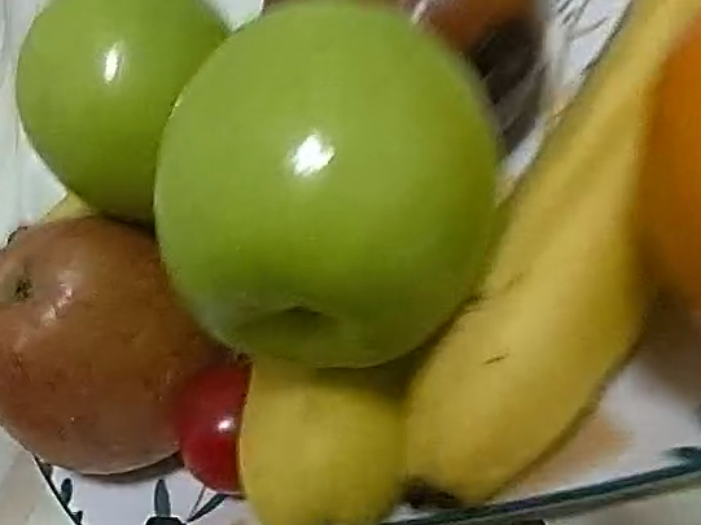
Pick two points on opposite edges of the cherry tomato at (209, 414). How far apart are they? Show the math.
Physical size ≈ 2.5 cm
Endpoints: (204, 486), (214, 363)
Size in the image = √((214 - 204)² + (486 - 363)²) = 123 px
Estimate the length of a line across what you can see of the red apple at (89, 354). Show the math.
Physical size ≈ 5.9 cm
Endpoints: (16, 232), (153, 462)
Size in the image = √((153 - 16)² + (462 - 232)²) = 268 px
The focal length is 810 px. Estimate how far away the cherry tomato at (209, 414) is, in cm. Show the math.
Depth = focal length × physical size / size in the image = 810 × 2.5 / 123 = 16.5 cm
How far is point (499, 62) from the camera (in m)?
0.151
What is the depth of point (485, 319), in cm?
11.7
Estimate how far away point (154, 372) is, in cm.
16.0
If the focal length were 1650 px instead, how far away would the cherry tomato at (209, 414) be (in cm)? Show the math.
Depth = focal length × physical size / size in the image = 1650 × 2.5 / 123 = 33.5 cm
